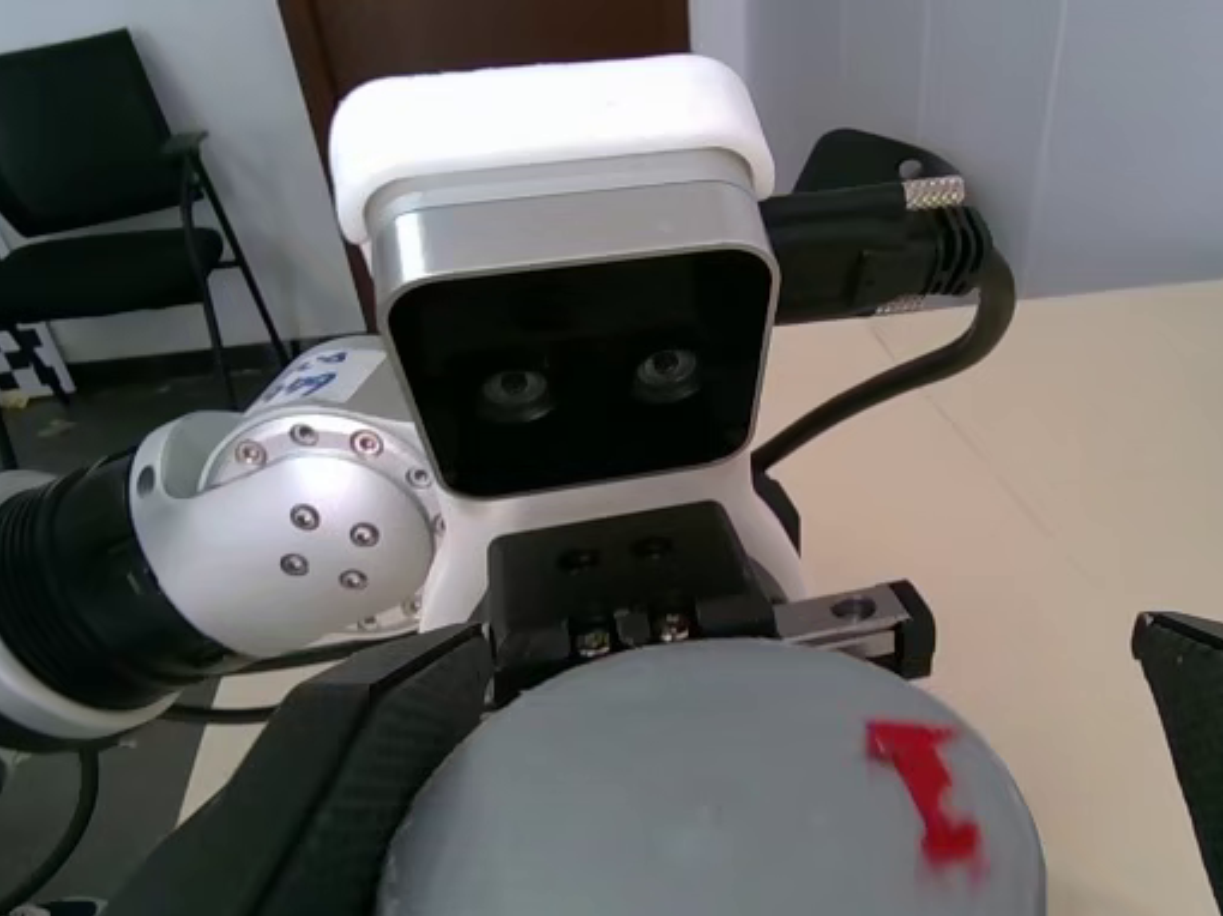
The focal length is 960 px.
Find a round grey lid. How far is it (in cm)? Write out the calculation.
Location: (715, 898)
Opposite edges: (382, 895), (1041, 895)
Apparent span = 1041 - 382 = 659 px
Physical span ≈ 4.7 cm
Depth = focal length · physical span / apparent span = 960 · 4.7 / 659 = 6.8 cm
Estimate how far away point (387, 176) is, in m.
0.097
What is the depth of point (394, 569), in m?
0.213
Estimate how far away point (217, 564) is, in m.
0.205
